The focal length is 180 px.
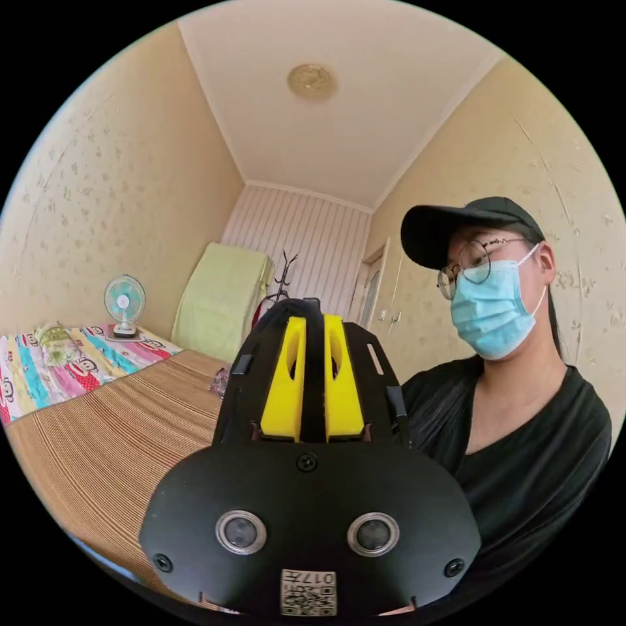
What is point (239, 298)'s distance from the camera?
217.7cm

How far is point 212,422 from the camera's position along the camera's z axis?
29.06 inches

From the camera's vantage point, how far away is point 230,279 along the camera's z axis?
7.074ft
